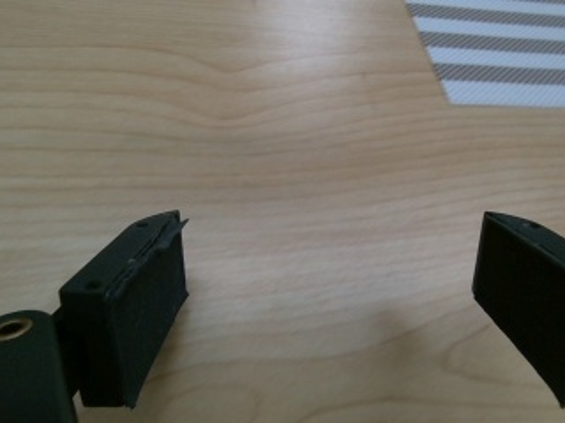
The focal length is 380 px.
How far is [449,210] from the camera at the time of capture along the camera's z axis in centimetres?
13.6

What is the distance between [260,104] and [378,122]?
0.05 meters

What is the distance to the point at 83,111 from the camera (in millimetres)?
135

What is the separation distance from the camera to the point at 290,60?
6.30 inches

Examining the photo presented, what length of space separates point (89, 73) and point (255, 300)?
0.10 m

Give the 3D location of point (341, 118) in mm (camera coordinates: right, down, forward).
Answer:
(23, -36, 149)

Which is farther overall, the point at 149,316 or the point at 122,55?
the point at 122,55

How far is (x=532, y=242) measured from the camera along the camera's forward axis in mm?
76

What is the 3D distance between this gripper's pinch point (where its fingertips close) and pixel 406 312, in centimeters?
3.4

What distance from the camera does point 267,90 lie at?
0.494ft

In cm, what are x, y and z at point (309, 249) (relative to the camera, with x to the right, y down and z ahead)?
(0.9, 1.2, 12.2)

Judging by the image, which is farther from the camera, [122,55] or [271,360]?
[122,55]

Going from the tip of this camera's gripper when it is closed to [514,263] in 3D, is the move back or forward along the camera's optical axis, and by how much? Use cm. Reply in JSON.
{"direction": "back", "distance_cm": 3.3}

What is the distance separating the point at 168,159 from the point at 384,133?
81 mm

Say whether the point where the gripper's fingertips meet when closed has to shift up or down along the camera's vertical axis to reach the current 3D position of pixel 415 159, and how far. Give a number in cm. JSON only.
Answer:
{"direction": "up", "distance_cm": 2.7}

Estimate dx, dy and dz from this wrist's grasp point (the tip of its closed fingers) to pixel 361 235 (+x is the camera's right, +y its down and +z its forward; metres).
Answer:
(0.012, 0.000, 0.013)

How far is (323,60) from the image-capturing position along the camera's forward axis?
163 mm

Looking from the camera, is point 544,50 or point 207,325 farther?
point 544,50

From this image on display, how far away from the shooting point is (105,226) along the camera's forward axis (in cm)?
11.7

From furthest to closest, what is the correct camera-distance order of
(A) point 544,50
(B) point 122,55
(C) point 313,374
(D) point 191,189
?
(A) point 544,50 → (B) point 122,55 → (D) point 191,189 → (C) point 313,374

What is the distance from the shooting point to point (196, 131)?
137 millimetres

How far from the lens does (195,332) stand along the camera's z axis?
0.11m

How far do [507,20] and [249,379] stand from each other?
0.717 ft

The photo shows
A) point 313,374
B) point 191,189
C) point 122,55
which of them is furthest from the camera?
point 122,55

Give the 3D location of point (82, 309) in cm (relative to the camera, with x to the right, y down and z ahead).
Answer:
(-3.2, 1.6, 6.3)

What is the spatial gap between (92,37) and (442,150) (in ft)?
0.47

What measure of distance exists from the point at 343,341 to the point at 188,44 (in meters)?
0.13
